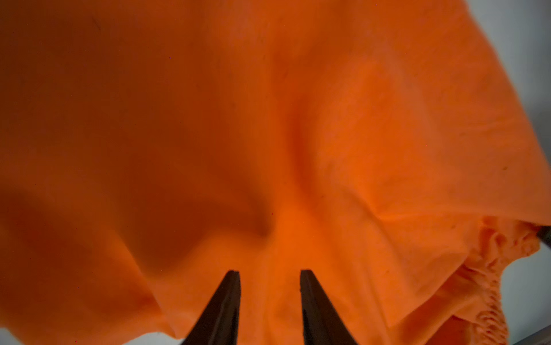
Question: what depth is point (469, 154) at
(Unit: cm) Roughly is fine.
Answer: 15 centimeters from the camera.

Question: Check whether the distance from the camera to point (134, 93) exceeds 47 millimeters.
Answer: yep

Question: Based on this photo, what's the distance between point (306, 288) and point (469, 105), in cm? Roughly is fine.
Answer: Looks like 18 centimeters.

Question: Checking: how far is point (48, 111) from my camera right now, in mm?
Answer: About 97 millimeters.

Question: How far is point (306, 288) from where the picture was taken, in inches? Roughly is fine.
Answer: It's roughly 3 inches from the lens.

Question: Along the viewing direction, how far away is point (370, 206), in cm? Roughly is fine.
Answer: 14 centimeters from the camera.

